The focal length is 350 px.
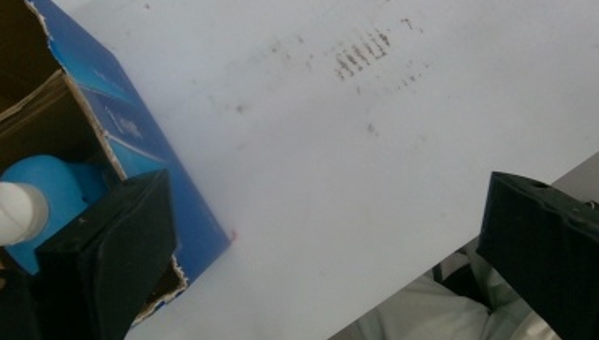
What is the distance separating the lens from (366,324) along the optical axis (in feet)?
1.609

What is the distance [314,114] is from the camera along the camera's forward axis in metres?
0.385

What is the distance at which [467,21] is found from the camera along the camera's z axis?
40.1cm

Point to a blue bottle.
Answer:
[52, 180]

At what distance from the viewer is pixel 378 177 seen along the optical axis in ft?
1.265

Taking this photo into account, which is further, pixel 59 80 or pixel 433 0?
pixel 433 0

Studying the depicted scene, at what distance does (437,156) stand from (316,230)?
157mm

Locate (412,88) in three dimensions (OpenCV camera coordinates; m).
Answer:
(0.126, -0.092, 0.393)

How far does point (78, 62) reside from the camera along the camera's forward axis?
23.8 centimetres

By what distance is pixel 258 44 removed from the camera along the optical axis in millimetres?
386

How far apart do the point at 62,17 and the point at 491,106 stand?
0.426m

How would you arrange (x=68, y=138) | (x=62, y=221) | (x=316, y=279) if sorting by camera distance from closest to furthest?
1. (x=62, y=221)
2. (x=68, y=138)
3. (x=316, y=279)

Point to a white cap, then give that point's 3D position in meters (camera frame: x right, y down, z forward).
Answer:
[0, 209], at (-0.149, 0.020, 0.171)

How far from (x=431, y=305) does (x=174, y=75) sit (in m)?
0.449

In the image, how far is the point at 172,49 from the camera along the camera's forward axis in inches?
14.95

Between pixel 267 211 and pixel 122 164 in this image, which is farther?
pixel 267 211

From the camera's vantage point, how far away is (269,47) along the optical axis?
0.386m

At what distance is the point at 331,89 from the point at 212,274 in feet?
0.773

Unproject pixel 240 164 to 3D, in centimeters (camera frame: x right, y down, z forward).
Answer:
(-6.4, -0.6, 37.8)
